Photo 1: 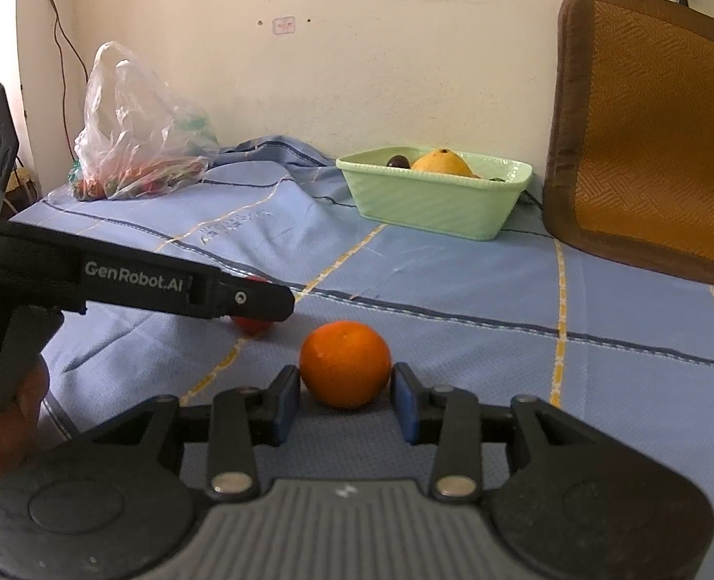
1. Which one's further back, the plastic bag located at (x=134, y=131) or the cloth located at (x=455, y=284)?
The plastic bag
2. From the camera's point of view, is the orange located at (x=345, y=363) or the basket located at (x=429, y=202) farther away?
The basket
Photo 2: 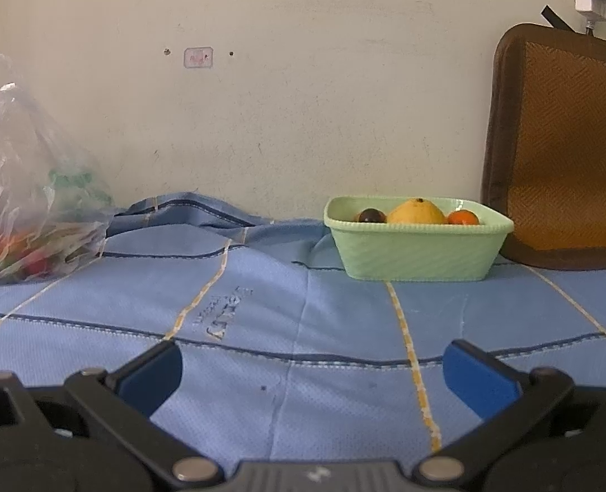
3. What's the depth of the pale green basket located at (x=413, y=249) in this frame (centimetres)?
33.9 cm
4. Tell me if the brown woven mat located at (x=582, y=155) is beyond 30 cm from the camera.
Yes
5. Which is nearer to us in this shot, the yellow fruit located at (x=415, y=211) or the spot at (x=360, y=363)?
The spot at (x=360, y=363)
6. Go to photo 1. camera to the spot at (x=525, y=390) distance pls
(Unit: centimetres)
15.9 cm
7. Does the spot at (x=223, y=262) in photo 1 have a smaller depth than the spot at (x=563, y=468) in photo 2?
No
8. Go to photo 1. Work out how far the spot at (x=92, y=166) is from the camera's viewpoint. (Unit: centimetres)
43.7 cm
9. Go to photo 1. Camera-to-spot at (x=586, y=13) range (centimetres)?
25.6 cm
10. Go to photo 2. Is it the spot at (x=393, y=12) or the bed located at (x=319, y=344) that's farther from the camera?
The spot at (x=393, y=12)
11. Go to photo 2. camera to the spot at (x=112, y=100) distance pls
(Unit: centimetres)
44.9 cm
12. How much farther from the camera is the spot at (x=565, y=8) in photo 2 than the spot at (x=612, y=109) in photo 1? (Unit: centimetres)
10.1 cm
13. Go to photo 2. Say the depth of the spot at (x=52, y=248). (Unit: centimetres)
37.0 cm
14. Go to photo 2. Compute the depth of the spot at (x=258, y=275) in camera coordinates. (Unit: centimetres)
36.4 cm
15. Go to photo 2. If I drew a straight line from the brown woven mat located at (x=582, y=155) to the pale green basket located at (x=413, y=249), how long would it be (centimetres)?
31.9 cm
